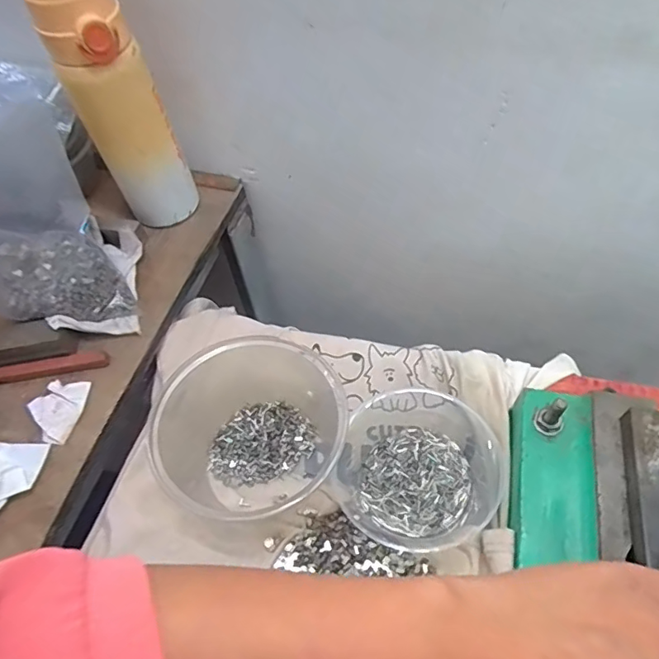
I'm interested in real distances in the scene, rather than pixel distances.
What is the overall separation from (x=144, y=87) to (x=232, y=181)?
0.500 ft

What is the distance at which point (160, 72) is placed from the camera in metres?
0.445

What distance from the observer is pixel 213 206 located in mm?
570

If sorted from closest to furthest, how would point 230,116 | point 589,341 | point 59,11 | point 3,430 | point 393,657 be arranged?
point 393,657, point 59,11, point 3,430, point 230,116, point 589,341

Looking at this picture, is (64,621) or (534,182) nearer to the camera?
(64,621)

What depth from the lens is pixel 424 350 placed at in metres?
0.480

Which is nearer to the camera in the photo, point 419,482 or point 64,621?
point 64,621

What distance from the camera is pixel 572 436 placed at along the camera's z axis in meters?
0.368

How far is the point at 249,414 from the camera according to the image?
17.82 inches

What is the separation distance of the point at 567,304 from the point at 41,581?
0.563m

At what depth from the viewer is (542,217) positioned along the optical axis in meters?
0.501

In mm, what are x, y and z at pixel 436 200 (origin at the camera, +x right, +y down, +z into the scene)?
(118, -143, 560)

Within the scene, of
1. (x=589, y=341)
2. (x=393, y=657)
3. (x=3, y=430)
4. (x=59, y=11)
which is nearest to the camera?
(x=393, y=657)

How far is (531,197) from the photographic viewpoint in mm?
487

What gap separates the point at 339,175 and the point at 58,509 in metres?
0.419

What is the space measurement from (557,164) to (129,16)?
37.4 cm

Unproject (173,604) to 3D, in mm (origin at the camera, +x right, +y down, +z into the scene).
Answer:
(-63, 111, 209)

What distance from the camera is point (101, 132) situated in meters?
0.439

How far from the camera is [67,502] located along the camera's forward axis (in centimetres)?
40.0

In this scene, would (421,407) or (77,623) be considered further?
(421,407)

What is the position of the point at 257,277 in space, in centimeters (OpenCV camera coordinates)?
(-9.5, -6.8, 67.5)

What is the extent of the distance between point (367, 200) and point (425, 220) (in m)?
0.072

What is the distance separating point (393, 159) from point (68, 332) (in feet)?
1.176
